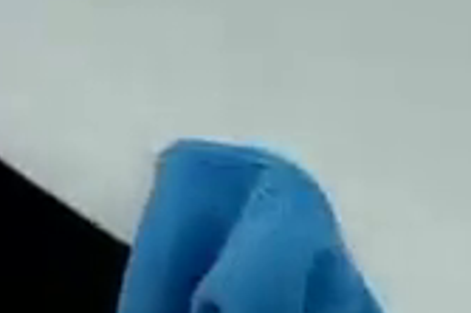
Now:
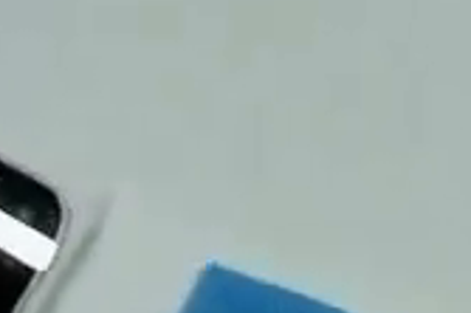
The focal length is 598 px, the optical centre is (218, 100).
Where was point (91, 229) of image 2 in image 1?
out of view
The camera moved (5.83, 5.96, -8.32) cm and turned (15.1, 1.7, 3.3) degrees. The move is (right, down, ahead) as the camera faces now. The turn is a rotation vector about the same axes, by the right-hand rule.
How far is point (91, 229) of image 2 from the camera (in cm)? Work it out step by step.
In image 1: out of view, so can't triangulate
Depth by eye ≈ 18.8 cm
